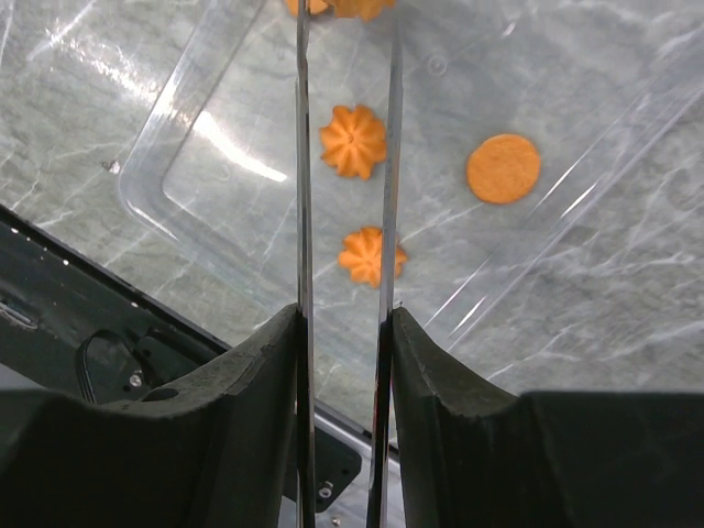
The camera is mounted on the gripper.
Comparing the spot at pixel (479,56) and the spot at pixel (59,204), the more distant object is the spot at pixel (59,204).
Of the spot at pixel (464,296) and the spot at pixel (354,502), the one with the larger depth is the spot at pixel (354,502).
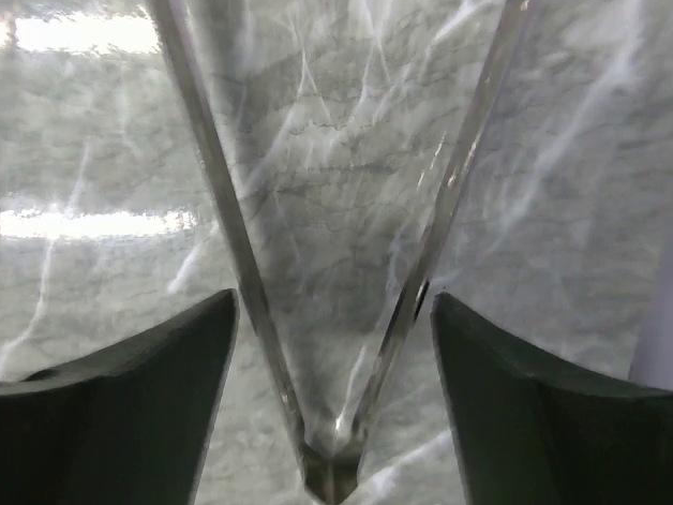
Comparing the spot at pixel (646,383) and the spot at pixel (19,78), the more distant object is the spot at pixel (646,383).
Of the spot at pixel (653,487) and the spot at pixel (260,231), the one with the larger depth is the spot at pixel (260,231).
